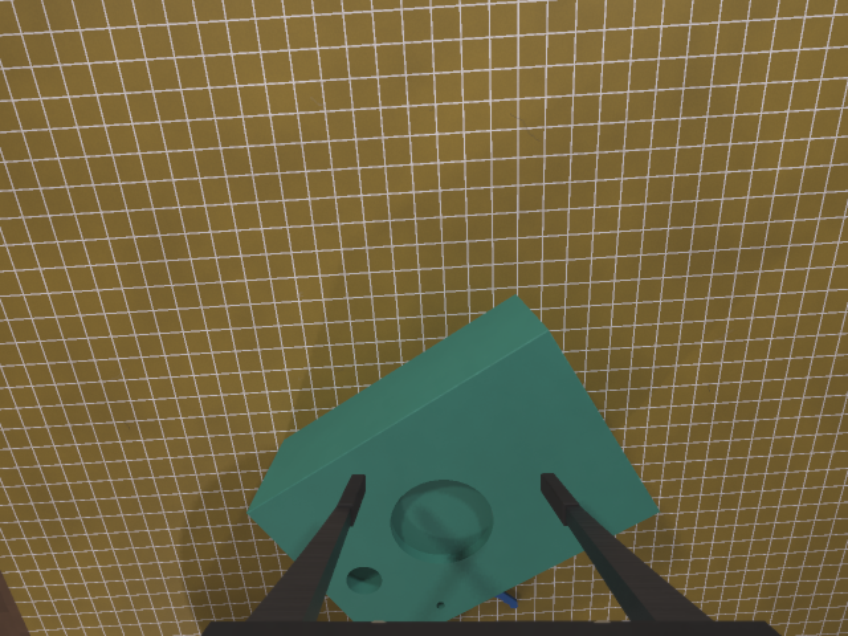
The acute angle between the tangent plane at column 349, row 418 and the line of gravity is 0°.
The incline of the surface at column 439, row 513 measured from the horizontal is 0°.
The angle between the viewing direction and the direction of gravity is 17°.
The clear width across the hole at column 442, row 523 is 2 inches.
